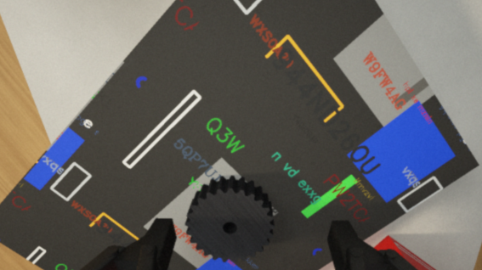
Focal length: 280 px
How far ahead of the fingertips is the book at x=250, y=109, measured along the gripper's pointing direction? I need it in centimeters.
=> 2.6
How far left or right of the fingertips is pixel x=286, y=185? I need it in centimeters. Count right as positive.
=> 1.8
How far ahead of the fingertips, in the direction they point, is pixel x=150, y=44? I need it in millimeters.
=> 31
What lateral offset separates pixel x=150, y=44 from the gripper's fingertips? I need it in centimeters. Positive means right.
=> -4.4
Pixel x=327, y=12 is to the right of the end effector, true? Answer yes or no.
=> Yes
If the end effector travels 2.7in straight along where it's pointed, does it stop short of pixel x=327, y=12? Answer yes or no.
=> No
